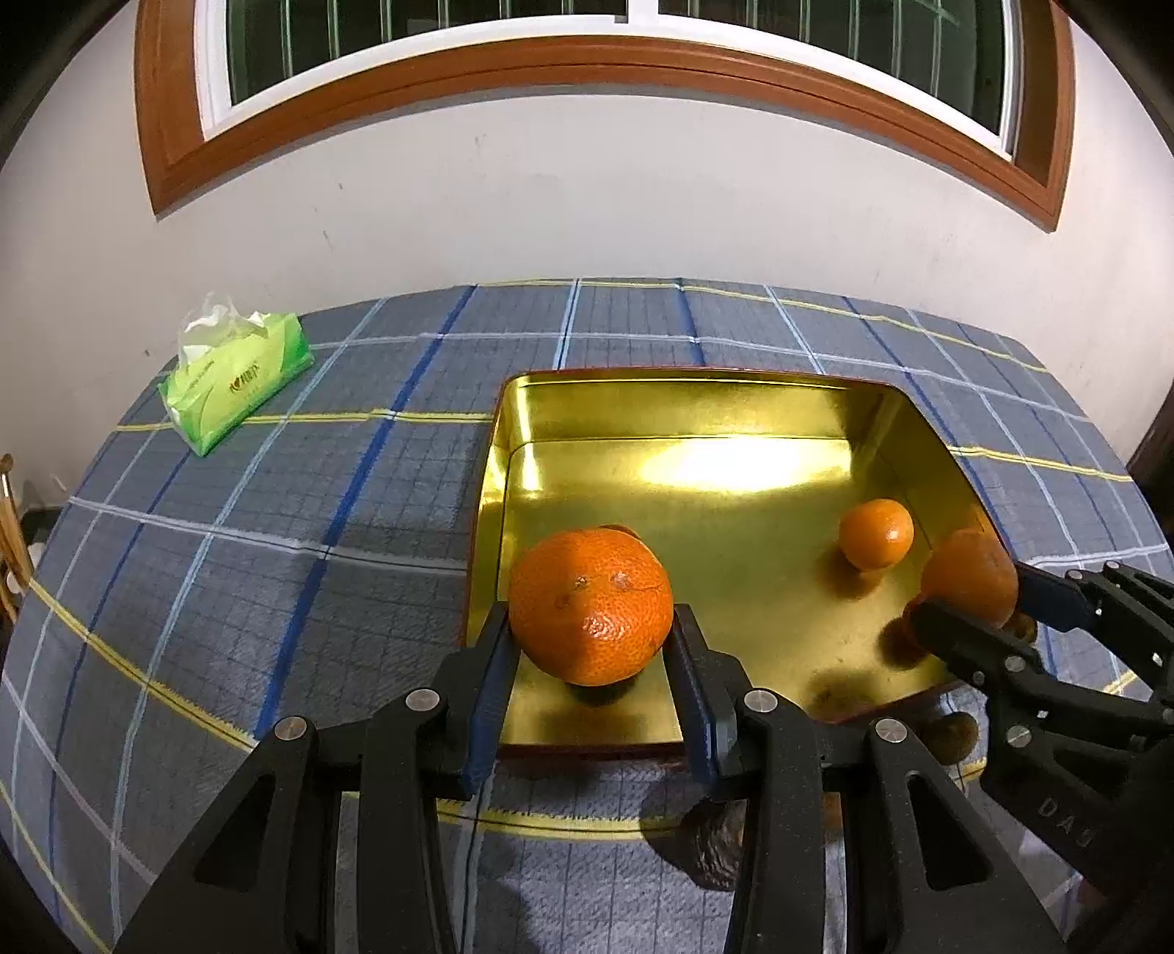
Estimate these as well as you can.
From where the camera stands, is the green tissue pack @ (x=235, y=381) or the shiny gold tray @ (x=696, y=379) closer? The shiny gold tray
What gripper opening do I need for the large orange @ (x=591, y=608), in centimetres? Approx. 4 cm
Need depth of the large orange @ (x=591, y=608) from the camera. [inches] Approx. 4 in
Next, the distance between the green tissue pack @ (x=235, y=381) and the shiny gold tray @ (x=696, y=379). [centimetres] Approx. 33 cm
